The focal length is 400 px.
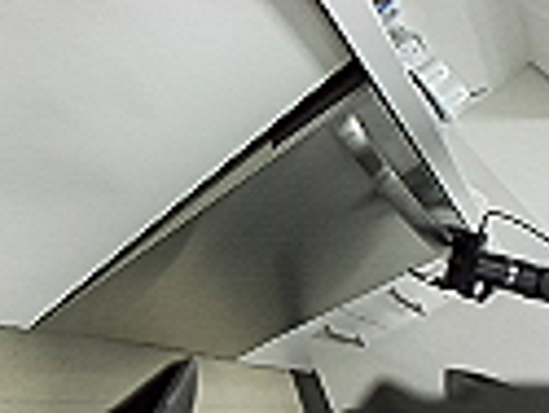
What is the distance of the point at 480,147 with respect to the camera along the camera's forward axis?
153.8 centimetres

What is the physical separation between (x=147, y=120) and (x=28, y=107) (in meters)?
0.127

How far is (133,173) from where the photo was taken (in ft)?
1.740

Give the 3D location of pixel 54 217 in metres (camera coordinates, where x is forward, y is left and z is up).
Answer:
(0.555, 0.314, -0.016)

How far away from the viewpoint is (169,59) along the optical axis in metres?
0.426

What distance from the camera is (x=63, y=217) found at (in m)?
0.560

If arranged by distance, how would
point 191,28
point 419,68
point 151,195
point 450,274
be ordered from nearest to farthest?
point 191,28 < point 151,195 < point 450,274 < point 419,68

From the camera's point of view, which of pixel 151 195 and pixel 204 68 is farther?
pixel 151 195

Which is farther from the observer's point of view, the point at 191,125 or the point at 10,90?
the point at 191,125

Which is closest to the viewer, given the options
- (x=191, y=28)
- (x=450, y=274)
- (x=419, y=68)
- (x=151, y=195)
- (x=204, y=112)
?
(x=191, y=28)

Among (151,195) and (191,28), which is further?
(151,195)

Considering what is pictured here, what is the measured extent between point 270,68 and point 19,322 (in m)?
0.666

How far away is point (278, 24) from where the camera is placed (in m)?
0.428

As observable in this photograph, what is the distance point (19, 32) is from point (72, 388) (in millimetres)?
739

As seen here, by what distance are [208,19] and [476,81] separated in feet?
4.672

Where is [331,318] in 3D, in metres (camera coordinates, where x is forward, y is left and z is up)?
(1.184, -0.167, -0.330)

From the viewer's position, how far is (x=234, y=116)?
0.505 metres

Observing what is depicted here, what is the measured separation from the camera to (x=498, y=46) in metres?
1.436

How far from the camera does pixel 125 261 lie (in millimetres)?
662

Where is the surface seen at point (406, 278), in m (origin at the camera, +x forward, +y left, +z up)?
(1.133, -0.366, -0.202)

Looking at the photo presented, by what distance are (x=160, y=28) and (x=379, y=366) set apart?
53.13 inches

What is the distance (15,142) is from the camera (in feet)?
1.488

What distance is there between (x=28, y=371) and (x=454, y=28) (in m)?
1.507
